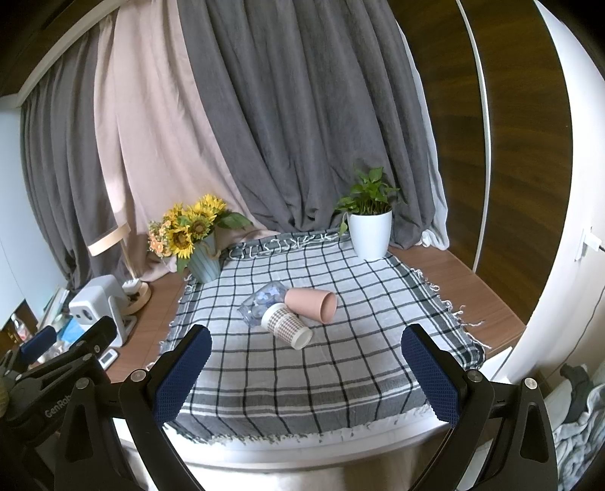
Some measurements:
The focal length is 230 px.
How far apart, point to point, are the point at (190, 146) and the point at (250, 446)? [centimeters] ~89.2 centimeters
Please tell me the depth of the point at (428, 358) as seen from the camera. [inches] Looks like 3.2 inches.
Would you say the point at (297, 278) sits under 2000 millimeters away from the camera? yep
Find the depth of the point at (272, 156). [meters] 0.684 meters.
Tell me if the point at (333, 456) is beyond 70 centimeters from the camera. nope
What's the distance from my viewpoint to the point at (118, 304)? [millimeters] It's about 514 millimeters away.
